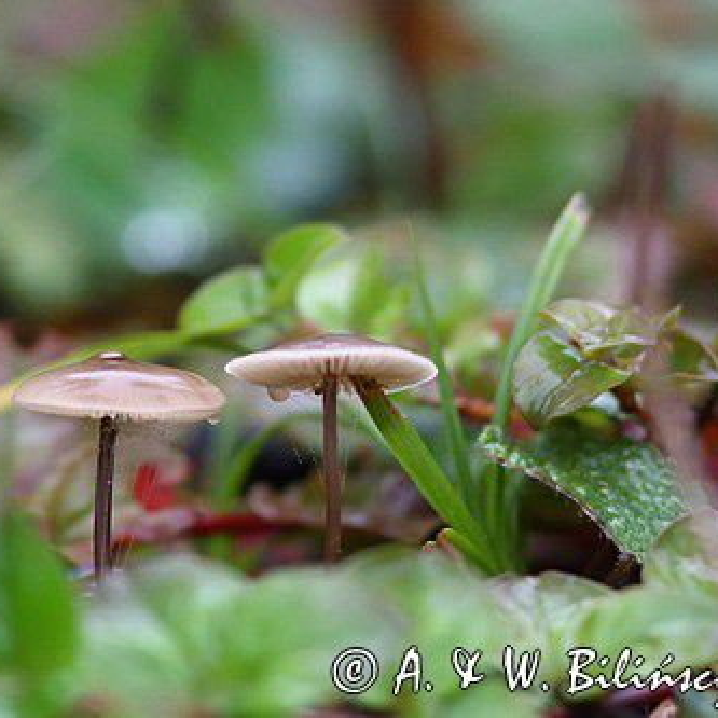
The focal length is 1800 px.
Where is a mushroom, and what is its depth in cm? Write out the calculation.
Pixel: (326, 380)
Edge pixels: (326, 559), (335, 335)
Size in pixels = √((335 - 326)² + (559 - 335)²) = 224 px
Real size ≈ 3.1 cm
Depth = focal length × real size / size in pixels = 1800 × 3.1 / 224 = 24.9 cm
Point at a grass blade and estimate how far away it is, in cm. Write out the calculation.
Pixel: (518, 337)
Edge pixels: (492, 531), (574, 195)
Size in pixels = √((574 - 492)² + (531 - 195)²) = 346 px
Real size ≈ 5.6 cm
Depth = focal length × real size / size in pixels = 1800 × 5.6 / 346 = 29.1 cm
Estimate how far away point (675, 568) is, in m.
0.238
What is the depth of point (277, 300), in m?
0.323
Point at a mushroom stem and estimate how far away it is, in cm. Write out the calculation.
Pixel: (330, 471)
Edge pixels: (330, 376), (333, 561)
Size in pixels = √((333 - 330)² + (561 - 376)²) = 185 px
Real size ≈ 2.7 cm
Depth = focal length × real size / size in pixels = 1800 × 2.7 / 185 = 26.3 cm
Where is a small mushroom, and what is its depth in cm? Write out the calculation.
Pixel: (115, 406)
Edge pixels: (95, 574), (156, 365)
Size in pixels = √((156 - 95)² + (574 - 365)²) = 218 px
Real size ≈ 2.9 cm
Depth = focal length × real size / size in pixels = 1800 × 2.9 / 218 = 23.9 cm
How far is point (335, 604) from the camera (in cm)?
20.8
